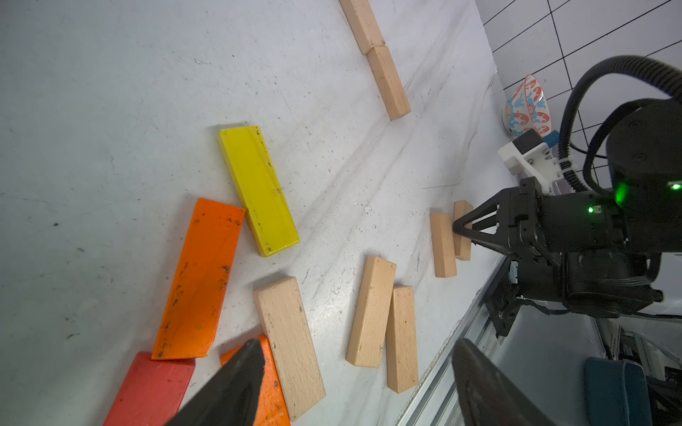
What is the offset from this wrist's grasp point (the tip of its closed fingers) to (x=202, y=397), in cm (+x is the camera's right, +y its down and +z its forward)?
(-4.1, -0.4, -3.0)

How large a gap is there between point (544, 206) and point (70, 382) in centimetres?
37.6

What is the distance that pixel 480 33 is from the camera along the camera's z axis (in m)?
0.470

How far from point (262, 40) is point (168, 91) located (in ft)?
0.290

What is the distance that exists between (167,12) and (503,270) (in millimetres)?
485

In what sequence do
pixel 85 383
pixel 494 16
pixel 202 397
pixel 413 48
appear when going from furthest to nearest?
pixel 494 16 > pixel 413 48 > pixel 85 383 > pixel 202 397

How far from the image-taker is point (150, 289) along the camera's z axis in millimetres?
143

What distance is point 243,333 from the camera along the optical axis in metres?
0.168

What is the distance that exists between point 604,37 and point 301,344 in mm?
676

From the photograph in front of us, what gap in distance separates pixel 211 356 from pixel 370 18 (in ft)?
1.085

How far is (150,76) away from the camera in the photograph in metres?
0.156

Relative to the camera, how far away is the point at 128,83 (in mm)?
149

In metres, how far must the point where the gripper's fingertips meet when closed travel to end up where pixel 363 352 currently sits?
0.128

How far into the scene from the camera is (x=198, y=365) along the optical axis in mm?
151

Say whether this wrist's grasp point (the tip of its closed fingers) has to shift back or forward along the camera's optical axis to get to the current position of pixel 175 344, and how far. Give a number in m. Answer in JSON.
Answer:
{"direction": "forward", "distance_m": 0.041}

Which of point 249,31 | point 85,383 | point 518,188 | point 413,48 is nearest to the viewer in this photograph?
point 85,383

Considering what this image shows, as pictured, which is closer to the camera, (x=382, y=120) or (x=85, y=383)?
(x=85, y=383)

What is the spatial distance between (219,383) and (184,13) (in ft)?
0.735

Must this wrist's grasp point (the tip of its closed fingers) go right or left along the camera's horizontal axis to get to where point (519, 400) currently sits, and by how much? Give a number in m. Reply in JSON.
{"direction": "right", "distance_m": 0.045}

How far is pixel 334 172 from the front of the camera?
0.230m

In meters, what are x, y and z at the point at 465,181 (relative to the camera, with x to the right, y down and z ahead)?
(0.170, -0.046, 0.364)

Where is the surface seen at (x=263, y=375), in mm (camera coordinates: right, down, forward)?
(-36, 61, 97)

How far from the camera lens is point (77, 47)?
138 mm

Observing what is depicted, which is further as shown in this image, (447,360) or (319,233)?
(447,360)

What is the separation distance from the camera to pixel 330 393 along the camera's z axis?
0.199 metres

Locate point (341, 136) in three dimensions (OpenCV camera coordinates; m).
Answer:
(-0.011, -0.073, 0.240)

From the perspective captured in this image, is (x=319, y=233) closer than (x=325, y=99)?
Yes
